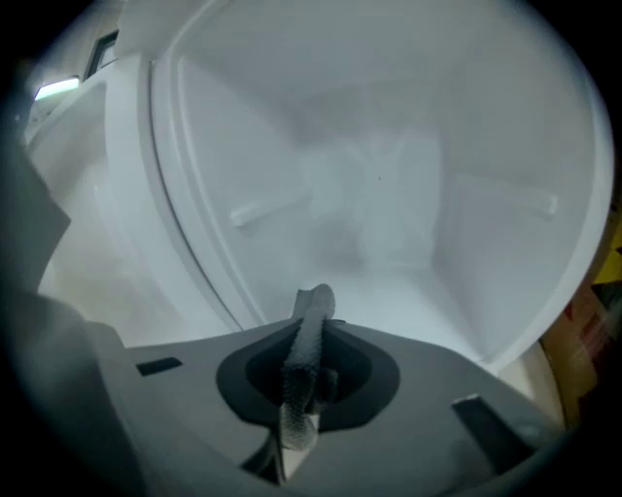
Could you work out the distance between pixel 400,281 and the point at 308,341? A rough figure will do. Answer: 0.20 metres
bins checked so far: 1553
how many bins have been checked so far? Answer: 1553 bins
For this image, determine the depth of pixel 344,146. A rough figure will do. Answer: 0.17 metres
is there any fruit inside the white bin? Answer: no, there's no fruit in it.
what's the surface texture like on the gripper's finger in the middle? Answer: bumpy and textured
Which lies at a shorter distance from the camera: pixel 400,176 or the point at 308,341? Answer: the point at 308,341
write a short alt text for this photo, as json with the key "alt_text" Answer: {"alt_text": "fisheye view from a grey gripper looking down into an empty white bin"}
